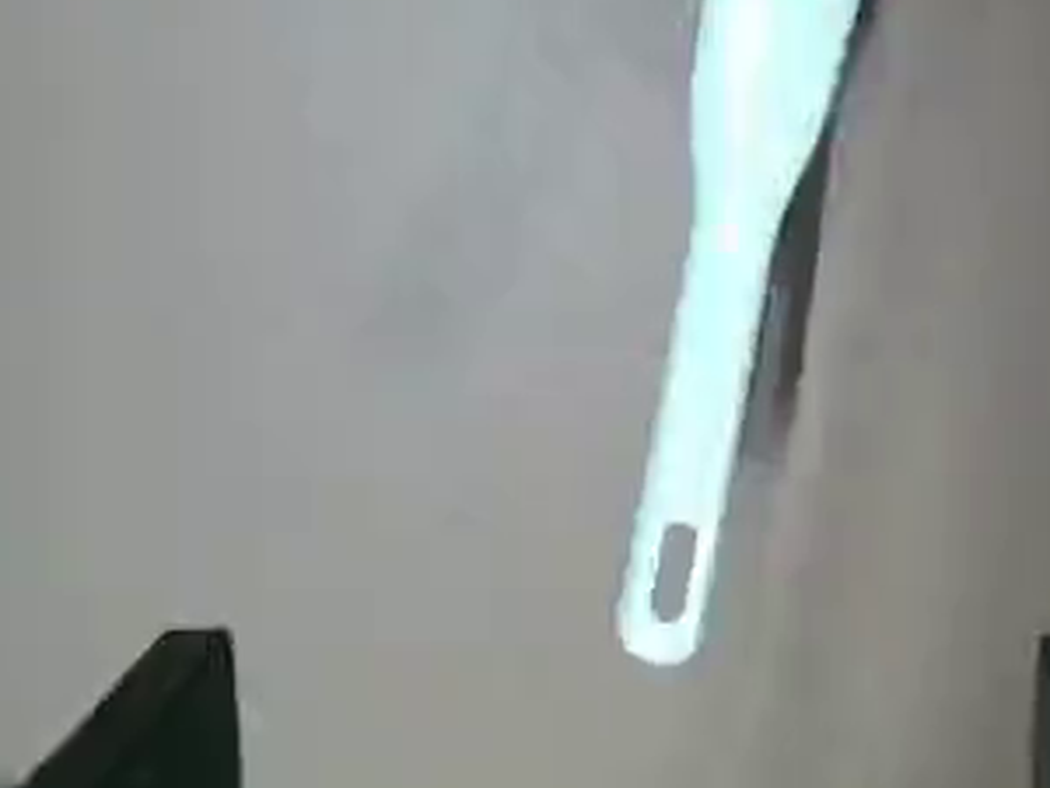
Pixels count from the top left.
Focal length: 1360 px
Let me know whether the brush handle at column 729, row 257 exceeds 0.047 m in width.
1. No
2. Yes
1
